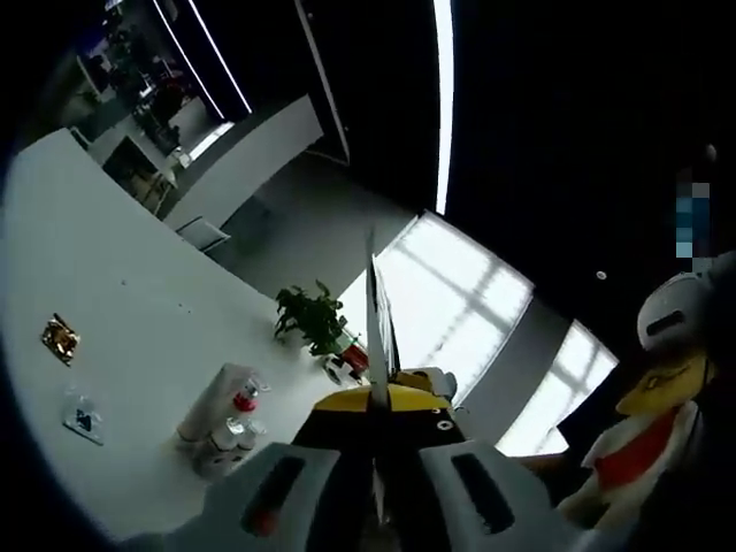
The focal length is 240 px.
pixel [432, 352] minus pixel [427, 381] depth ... 213 cm.
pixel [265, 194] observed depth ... 344 cm.
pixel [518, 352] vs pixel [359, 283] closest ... Pixel [518, 352].
